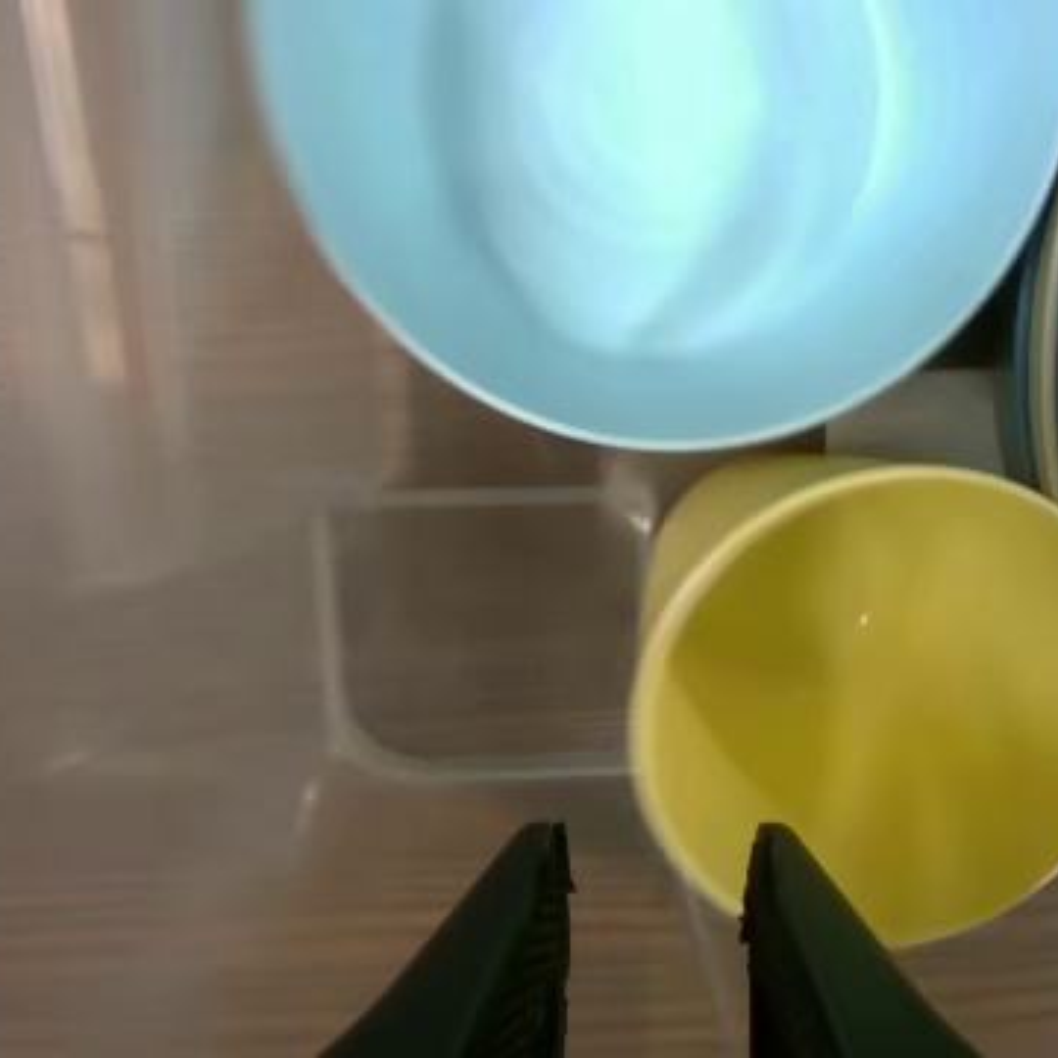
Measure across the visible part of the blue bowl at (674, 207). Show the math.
True span ~ 10.7 cm
Opposite edges: (310, 224), (1030, 224)
Apparent span = 1030 - 310 = 720 px
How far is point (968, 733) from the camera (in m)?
0.177
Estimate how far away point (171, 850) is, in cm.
23.2
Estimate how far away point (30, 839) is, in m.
0.229
